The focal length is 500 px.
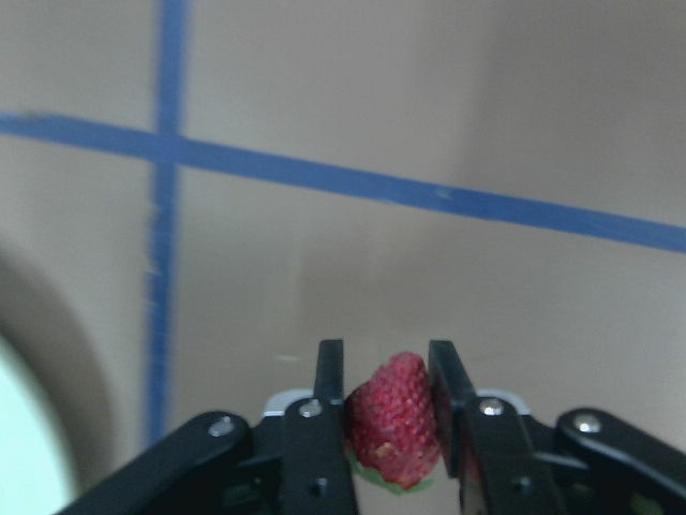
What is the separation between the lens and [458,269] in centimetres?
19.4

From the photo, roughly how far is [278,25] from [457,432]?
0.458 ft

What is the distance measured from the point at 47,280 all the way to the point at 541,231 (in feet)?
0.62

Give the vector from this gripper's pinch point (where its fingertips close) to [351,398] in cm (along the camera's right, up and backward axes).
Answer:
(-1.2, 0.0, 2.4)

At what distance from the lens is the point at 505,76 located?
0.18 m

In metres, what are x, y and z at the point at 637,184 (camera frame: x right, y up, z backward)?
(0.107, 0.027, -0.187)

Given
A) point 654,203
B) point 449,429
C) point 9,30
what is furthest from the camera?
point 654,203

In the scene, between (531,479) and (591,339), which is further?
(591,339)

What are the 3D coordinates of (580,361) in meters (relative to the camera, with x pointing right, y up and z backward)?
(0.094, -0.043, -0.206)

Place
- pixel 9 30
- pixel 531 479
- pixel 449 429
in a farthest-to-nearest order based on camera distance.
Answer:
pixel 9 30 > pixel 449 429 > pixel 531 479

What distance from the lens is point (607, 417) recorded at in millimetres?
108

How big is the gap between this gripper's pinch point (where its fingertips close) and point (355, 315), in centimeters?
4.3

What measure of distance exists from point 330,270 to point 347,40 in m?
0.08

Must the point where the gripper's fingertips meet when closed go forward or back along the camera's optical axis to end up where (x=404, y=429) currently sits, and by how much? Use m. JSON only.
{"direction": "back", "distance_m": 0.034}

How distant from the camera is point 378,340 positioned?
20.1cm

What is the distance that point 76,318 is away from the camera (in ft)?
0.64

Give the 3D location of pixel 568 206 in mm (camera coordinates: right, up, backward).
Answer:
(82, 18, -189)

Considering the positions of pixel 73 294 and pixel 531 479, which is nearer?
pixel 531 479

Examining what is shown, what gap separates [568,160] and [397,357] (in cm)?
10.0

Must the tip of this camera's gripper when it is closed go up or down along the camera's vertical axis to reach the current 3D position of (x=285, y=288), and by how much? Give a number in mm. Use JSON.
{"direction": "up", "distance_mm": 26}

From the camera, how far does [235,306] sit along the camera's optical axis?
0.643 feet

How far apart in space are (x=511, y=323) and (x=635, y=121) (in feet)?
0.29

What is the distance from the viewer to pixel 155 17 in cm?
16.8

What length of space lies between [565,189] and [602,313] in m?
0.05

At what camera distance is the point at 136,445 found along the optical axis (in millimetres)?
209

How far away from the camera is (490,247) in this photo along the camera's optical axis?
0.19 m

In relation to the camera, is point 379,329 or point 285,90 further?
point 379,329
